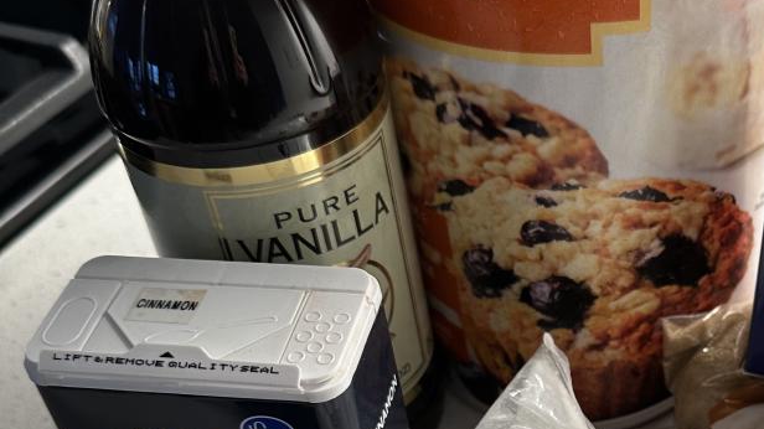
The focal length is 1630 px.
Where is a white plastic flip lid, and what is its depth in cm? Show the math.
Location: (207, 330)
Endpoints: (29, 342), (372, 324)
Size in the image = √((372 − 29)² + (342 − 324)²) = 343 px
Real size ≈ 7.2 cm
Depth = focal length × real size ÷ size in the image = 1630 × 7.2 ÷ 343 = 34.2 cm
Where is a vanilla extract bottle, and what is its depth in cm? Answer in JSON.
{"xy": [242, 53], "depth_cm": 34.3}
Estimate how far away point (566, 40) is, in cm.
35.9
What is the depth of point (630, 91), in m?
0.37
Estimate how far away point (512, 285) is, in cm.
40.3
